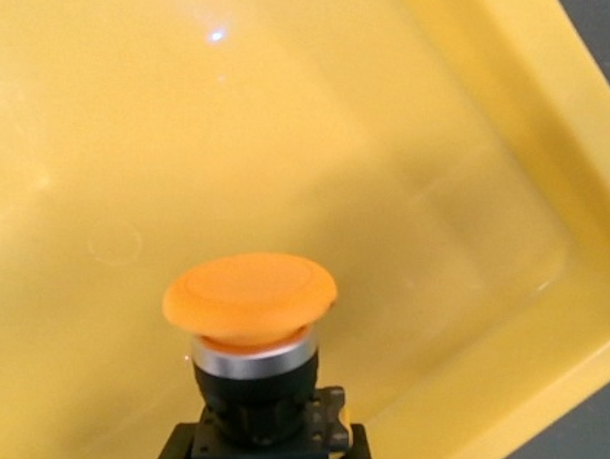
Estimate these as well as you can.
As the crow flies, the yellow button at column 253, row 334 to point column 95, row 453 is 0.116 meters.
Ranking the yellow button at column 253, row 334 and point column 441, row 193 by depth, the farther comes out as point column 441, row 193.
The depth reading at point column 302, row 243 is 0.181 meters.
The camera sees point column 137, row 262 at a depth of 0.177 meters.
